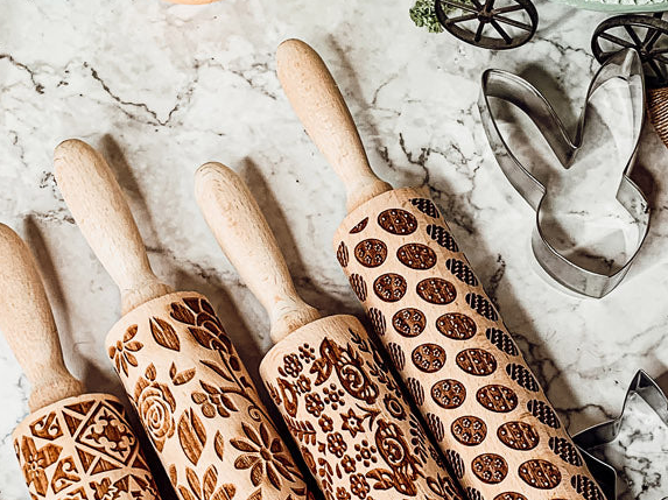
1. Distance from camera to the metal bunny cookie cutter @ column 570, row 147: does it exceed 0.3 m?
Yes
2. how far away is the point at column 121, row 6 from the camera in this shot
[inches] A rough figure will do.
The point at column 121, row 6 sits about 26 in away.
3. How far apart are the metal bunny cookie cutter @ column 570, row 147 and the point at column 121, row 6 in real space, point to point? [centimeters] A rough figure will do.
I'd say 17 cm.
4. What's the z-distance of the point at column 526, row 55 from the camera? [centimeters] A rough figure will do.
I'd say 63 cm.
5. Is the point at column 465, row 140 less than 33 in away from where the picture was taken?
Yes
